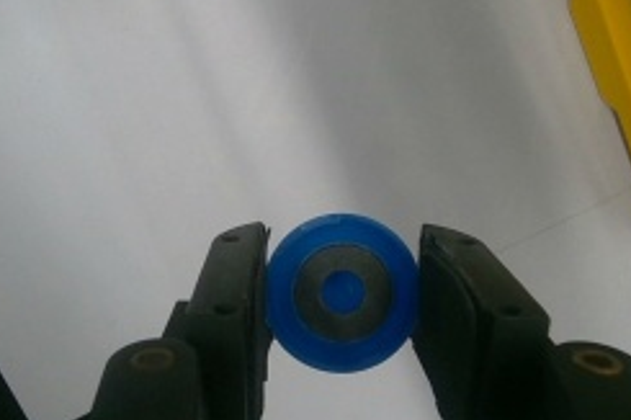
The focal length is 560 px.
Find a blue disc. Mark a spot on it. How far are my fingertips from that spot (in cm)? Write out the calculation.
Where the fingertips would meet: pixel (341, 300), depth ≈ 11.2 cm
Blue disc: pixel (341, 266), depth ≈ 9.0 cm
Forward = object depth − fingertip depth = 9.0 − 11.2 = -2.2 cm
Right of the fingertips ≈ -0.2 cm
Down from the fingertips ≈ -0.7 cm
Total distance = √(forward² + right² + down²) = √((-2.2)² + (-0.2)² + (-0.7)²) = 2.3 cm
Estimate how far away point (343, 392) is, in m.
0.291
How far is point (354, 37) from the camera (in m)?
0.264
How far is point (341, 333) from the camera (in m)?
0.090
